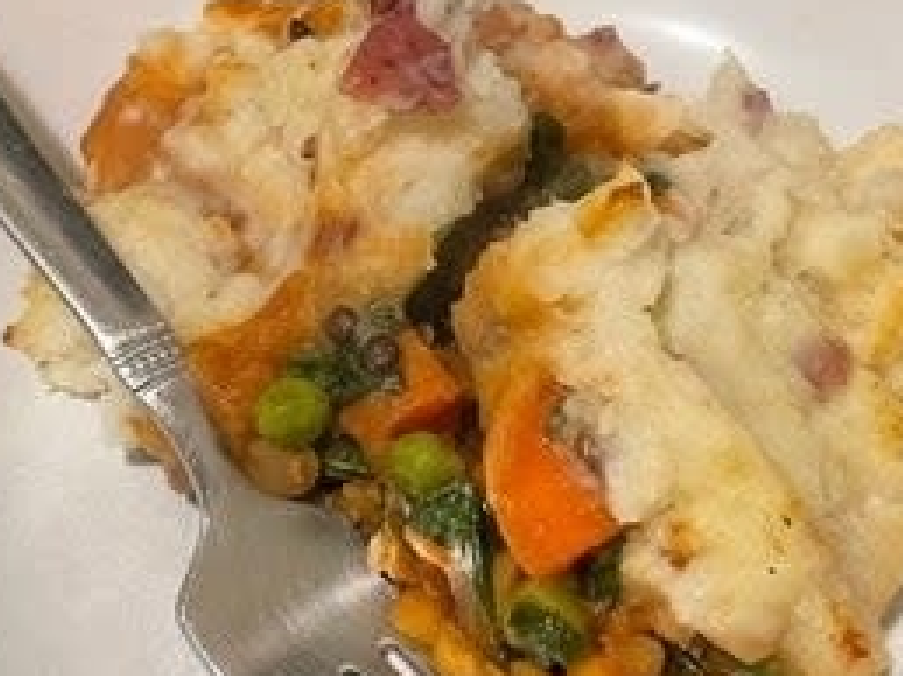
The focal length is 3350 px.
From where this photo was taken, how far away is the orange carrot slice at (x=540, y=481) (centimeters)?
Roughly 39.2 cm
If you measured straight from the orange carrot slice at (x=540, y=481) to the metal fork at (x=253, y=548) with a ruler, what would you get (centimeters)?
Roughly 3.7 cm
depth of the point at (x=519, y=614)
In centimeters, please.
Roughly 39.5 cm
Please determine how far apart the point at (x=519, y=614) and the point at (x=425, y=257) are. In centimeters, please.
Roughly 4.8 cm
